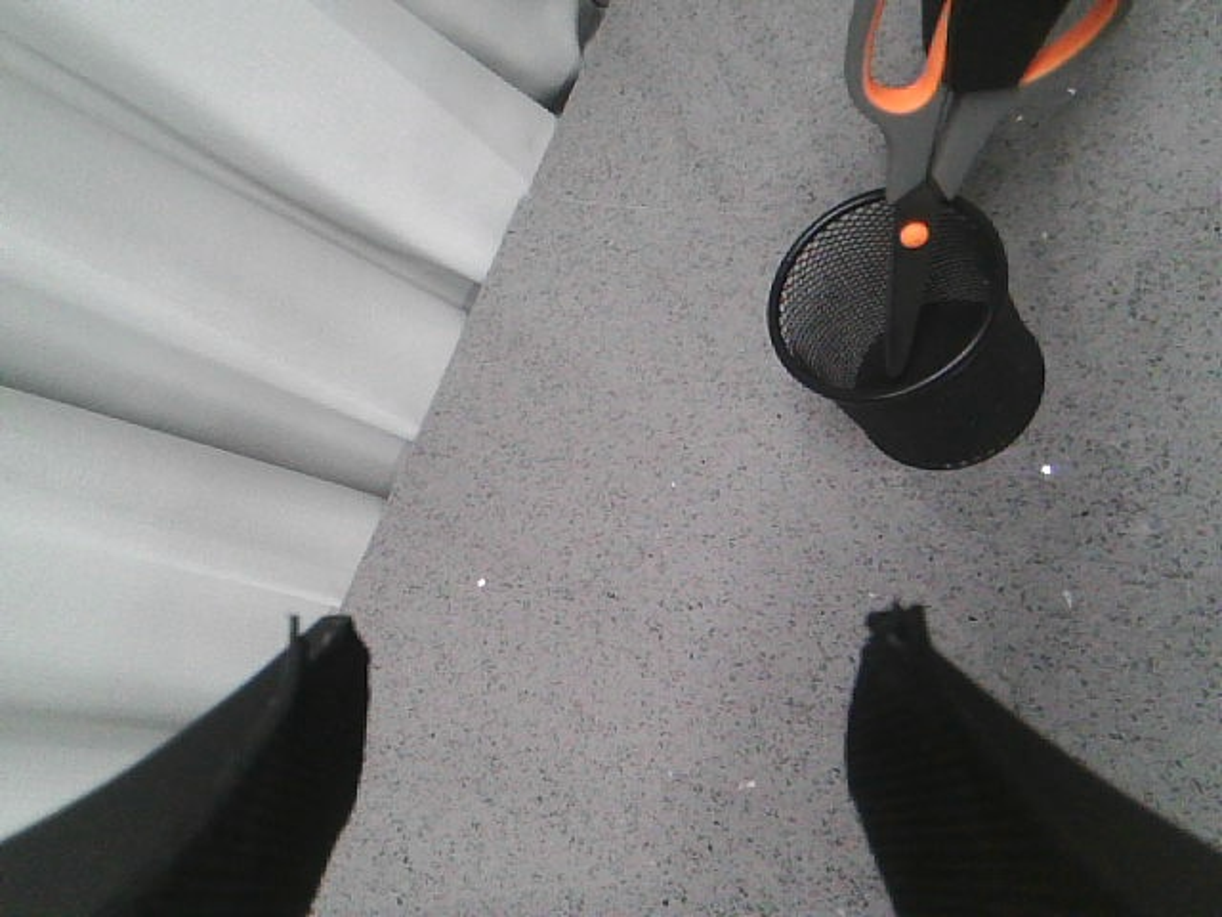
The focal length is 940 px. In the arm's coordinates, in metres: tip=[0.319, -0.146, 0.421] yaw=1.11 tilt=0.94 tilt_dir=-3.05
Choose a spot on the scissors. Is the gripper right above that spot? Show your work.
Scissors: pixel (936, 125)
Where the gripper would land: (1065, 786)
Offset right in the picture ≈ 0.016 m, after correcting for the viewing angle (in raw pixels, the point is left of the landing spot)
Offset up in the picture ≈ 0.193 m
Picture right, in the arm's axes = (cos(yaw), sin(yaw)) = (cos(1.11), sin(1.11)) = (0.445, 0.896)
Picture up, in the arm's axes = (-sin(yaw), cos(yaw)) = (-0.896, 0.445)
Move = offset right × picture right + offset up × picture up = 0.016 × (0.445, 0.896) + 0.193 × (-0.896, 0.445) = (-0.166, 0.100) m
Goal = tip + move = (0.319, -0.146) + (-0.166, 0.100) = (0.153, -0.046) m
Length of the move = √((-0.166)² + 0.100²) = 0.194 m
Lined up (within 0.02 m)? 0.194 ≥ 0.02, so no
